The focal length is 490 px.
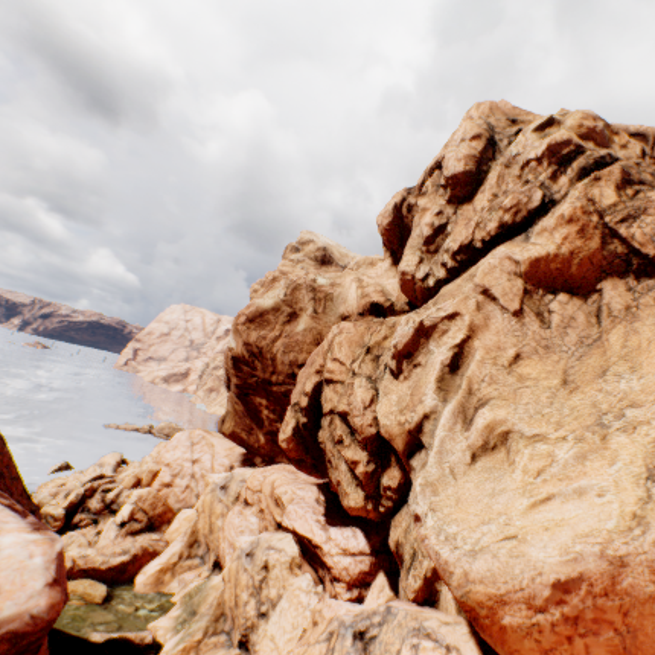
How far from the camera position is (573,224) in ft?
60.8

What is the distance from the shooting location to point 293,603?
25.7 m

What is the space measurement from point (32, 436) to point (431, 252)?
7056 centimetres

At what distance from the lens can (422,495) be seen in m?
13.7

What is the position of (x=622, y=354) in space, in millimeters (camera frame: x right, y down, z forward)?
(10609, 957, 16390)

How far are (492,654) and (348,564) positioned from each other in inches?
398

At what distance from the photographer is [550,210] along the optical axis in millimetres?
20007

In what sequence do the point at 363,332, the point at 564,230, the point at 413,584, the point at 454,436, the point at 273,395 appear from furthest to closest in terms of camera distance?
the point at 273,395 > the point at 363,332 > the point at 564,230 > the point at 413,584 > the point at 454,436

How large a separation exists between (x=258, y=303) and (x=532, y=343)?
2221cm

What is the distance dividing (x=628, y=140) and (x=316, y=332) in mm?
20669

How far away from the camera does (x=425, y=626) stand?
14.5 m

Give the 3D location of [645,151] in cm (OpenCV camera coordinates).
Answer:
(1826, -1008, 2653)

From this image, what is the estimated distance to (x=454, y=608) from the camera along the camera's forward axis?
53.5 feet

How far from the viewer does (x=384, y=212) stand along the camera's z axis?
1189 inches

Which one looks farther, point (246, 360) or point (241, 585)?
point (246, 360)

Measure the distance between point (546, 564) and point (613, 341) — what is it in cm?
953

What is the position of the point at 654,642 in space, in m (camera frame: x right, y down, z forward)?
(8.42, 8.11, 11.35)

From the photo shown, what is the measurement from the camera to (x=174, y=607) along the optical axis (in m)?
32.3

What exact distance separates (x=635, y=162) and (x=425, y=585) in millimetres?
20809

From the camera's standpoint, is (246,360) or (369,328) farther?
(246,360)

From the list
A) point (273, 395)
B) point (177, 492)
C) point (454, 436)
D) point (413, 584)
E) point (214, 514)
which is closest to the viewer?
point (454, 436)

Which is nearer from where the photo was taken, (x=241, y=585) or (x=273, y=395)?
(x=241, y=585)

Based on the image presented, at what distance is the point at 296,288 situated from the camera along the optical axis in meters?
33.8
